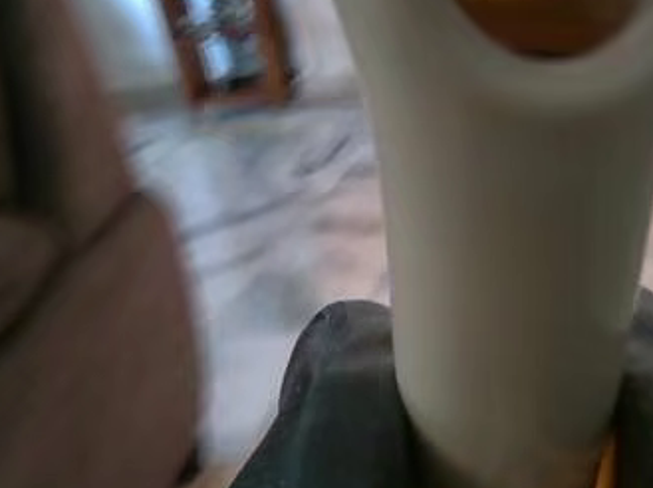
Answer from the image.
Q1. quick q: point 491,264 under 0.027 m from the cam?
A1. nope

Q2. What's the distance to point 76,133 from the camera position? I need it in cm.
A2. 98.7 cm

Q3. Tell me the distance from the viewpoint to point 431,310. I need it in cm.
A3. 6.6 cm

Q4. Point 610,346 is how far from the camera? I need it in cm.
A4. 6.4 cm

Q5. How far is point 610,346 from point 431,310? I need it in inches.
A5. 0.6 in

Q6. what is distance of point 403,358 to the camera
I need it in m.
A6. 0.071 m

